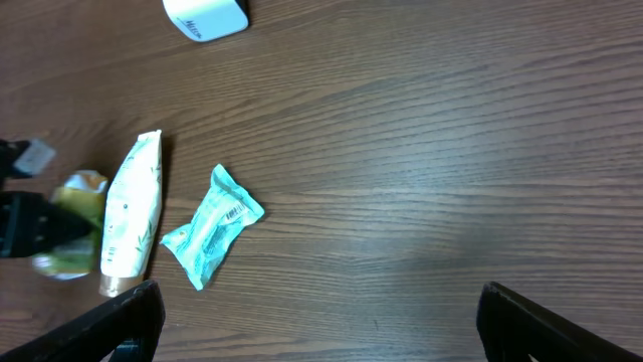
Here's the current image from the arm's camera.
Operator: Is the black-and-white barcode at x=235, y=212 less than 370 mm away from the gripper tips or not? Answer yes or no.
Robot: yes
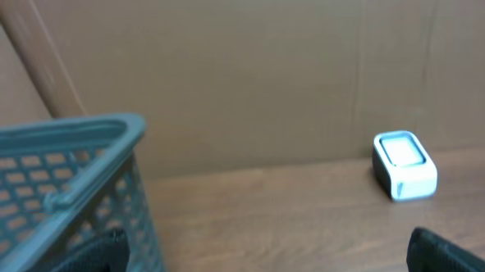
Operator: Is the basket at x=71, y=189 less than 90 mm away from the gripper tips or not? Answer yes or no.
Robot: no
